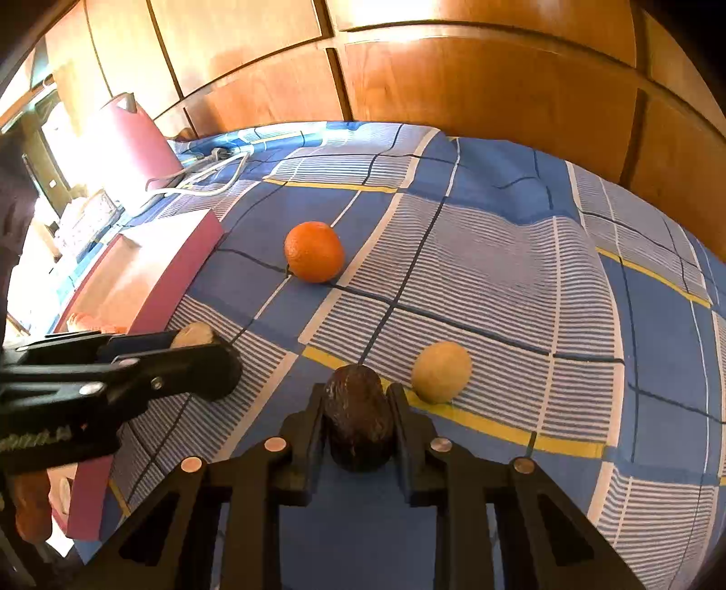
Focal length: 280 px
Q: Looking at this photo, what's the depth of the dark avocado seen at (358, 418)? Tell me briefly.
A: Around 0.094 m.
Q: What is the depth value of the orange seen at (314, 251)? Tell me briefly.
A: I'd estimate 0.160 m.
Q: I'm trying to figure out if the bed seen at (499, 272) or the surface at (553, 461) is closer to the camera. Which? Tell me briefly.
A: That would be the surface at (553, 461).
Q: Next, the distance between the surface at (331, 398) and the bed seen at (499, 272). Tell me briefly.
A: Somewhere around 0.128 m.
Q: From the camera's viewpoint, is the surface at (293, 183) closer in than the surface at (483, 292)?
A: no
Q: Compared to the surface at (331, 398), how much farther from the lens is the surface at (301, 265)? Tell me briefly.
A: About 0.060 m.
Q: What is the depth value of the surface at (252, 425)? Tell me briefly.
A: Roughly 0.129 m.
